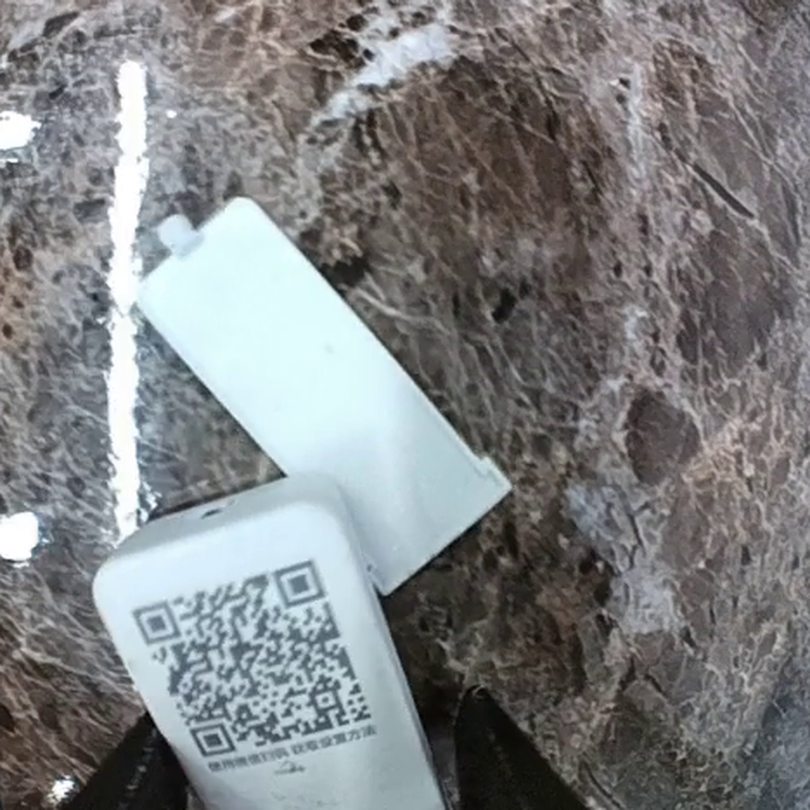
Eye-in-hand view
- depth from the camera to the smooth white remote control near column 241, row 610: 7.0 cm
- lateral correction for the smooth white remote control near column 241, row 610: 1.0 cm to the left
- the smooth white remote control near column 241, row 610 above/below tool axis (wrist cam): 3.5 cm up
